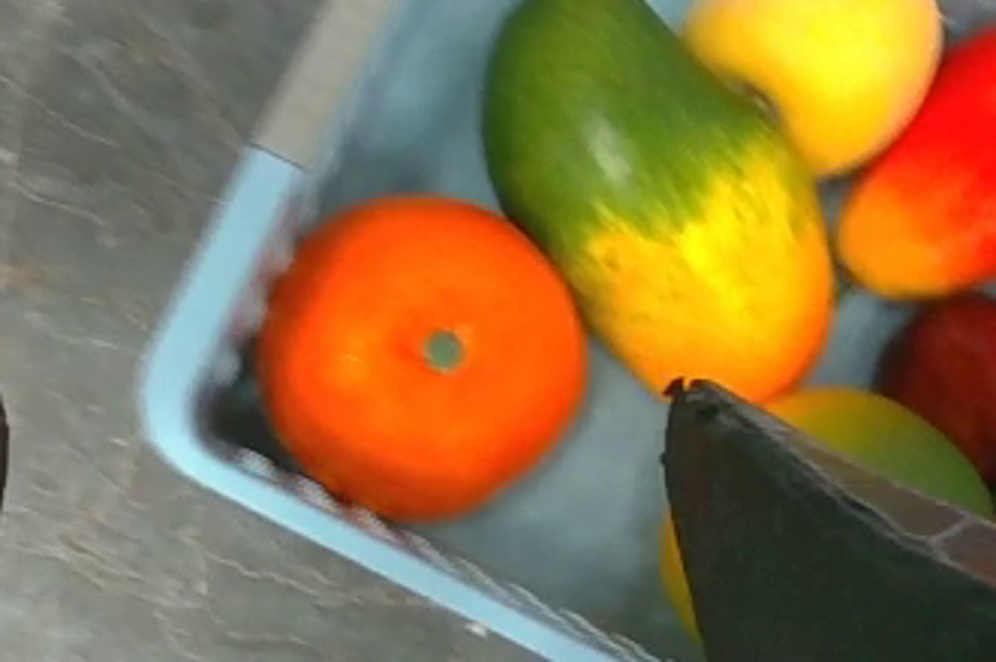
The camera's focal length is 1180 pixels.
<question>Is the green-yellow oval fruit at <657, 185> broader than 1.7 in? Yes or no?</question>
<answer>yes</answer>
<question>Given the yellow fruit at <816, 16>, is the green-yellow oval fruit at <657, 185> left or right of it in the image?</question>
<answer>left</answer>
<question>Which direction in the image, down or up, should the yellow fruit at <816, 16> be moved toward the green-yellow oval fruit at <657, 185>?</question>
<answer>down</answer>
